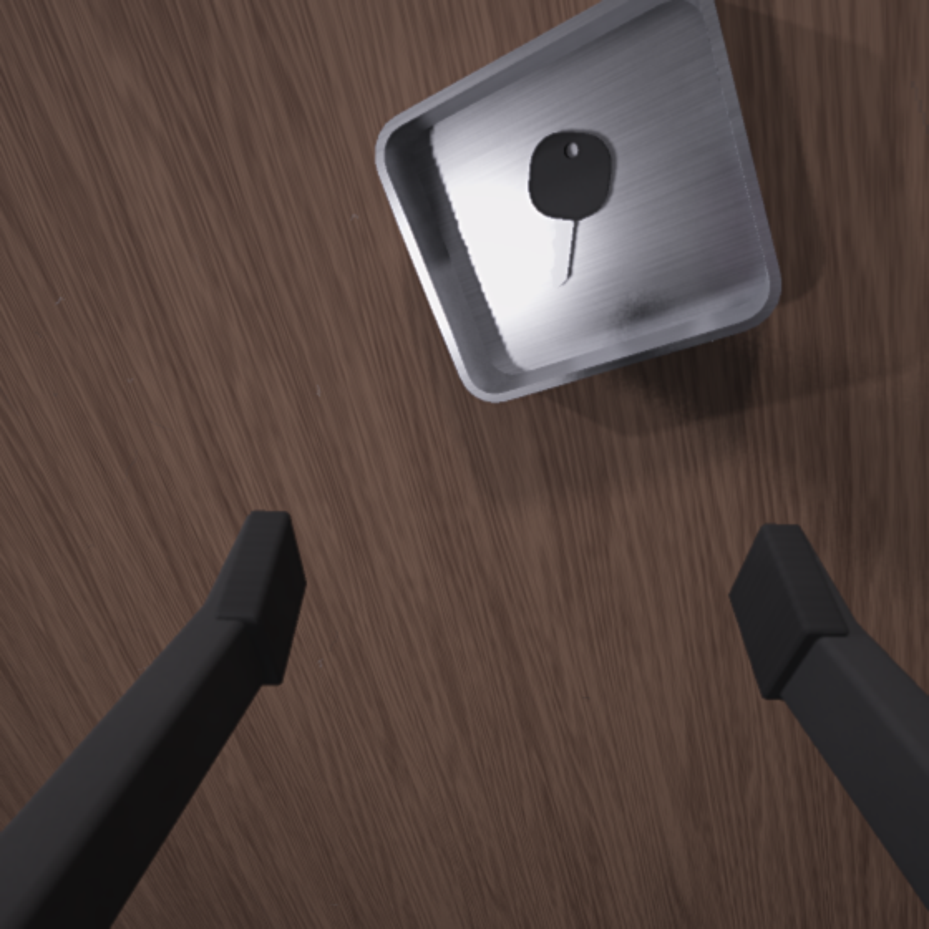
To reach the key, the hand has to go right.
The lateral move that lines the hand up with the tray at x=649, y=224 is 1.6in to the right.
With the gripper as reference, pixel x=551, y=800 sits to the right.
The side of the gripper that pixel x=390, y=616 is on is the left.
